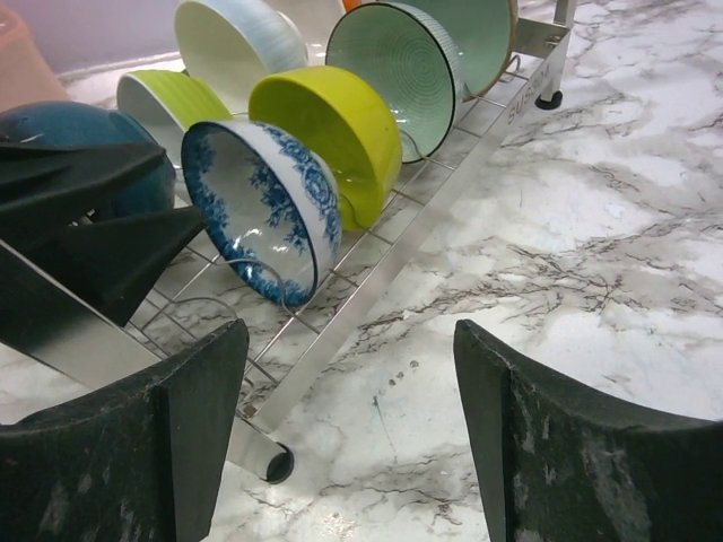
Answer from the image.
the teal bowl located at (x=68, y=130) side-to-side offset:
left: 16.6 cm
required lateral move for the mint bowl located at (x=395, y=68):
right
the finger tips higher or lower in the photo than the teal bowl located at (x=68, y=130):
lower
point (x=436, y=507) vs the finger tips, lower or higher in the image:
lower
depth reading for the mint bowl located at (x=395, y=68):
31.1 cm
